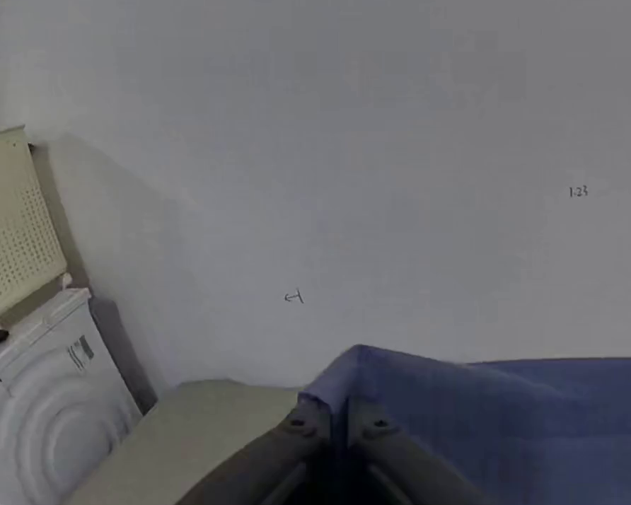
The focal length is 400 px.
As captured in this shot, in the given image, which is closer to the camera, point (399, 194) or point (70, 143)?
point (399, 194)

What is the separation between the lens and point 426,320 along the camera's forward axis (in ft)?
2.84

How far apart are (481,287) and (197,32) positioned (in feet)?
2.69

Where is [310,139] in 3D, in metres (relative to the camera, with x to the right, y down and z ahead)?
(-0.011, -0.227, 0.785)

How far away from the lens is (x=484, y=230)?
0.75 m

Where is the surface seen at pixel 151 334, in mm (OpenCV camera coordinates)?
(-511, 258, 1169)

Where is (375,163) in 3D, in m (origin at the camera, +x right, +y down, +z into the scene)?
(0.118, -0.174, 0.765)

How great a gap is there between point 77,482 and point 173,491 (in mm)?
379

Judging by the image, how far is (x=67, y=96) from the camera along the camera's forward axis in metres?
0.93

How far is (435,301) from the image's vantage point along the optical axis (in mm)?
840

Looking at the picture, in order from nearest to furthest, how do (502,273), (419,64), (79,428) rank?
(419,64) < (502,273) < (79,428)

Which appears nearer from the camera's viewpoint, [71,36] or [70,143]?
[71,36]

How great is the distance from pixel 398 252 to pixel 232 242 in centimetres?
38.9

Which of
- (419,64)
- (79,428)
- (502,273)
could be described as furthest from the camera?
(79,428)

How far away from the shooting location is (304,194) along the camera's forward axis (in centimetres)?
83.6

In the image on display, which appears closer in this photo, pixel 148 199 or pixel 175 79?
pixel 175 79

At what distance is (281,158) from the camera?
82.0 cm

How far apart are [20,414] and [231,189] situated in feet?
2.50

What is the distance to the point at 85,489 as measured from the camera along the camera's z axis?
760mm

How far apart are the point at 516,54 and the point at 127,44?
33.76 inches

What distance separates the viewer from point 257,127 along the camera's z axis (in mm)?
809

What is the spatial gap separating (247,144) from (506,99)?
1.738 feet

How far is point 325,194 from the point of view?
2.699 feet
